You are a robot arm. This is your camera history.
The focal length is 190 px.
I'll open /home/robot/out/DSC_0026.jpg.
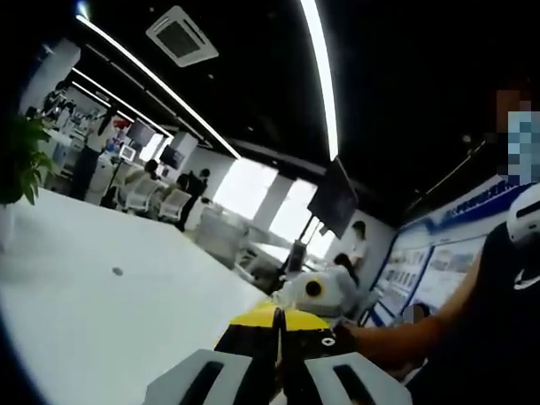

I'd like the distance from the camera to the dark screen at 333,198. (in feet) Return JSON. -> {"result_ft": 3.6}
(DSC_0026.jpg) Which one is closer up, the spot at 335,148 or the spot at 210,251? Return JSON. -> {"result": "spot at 210,251"}
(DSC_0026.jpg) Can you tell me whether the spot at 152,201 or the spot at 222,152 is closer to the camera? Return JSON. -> {"result": "spot at 152,201"}
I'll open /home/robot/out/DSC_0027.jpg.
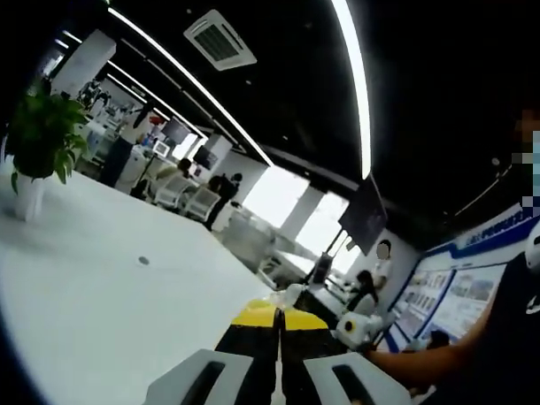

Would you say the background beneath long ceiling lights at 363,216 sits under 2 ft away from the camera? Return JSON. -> {"result": false}
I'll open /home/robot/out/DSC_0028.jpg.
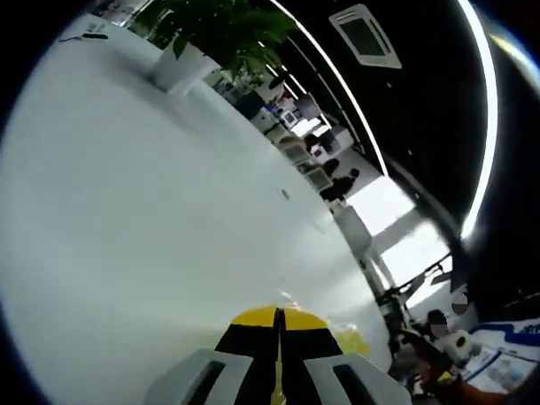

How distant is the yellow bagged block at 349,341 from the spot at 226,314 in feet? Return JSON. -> {"result_ft": 0.7}
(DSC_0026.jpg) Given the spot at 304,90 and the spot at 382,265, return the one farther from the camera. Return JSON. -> {"result": "spot at 382,265"}
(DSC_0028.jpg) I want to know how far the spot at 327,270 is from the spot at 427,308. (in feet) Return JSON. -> {"result_ft": 15.0}
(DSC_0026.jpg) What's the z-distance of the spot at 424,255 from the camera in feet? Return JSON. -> {"result_ft": 6.4}
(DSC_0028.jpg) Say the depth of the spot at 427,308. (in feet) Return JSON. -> {"result_ft": 8.5}
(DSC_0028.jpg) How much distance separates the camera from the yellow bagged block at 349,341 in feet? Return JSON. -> {"result_ft": 0.7}
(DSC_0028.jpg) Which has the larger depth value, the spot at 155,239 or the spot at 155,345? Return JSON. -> {"result": "spot at 155,239"}
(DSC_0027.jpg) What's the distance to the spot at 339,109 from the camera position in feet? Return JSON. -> {"result_ft": 8.3}
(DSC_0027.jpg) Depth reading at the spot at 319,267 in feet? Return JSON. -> {"result_ft": 3.5}
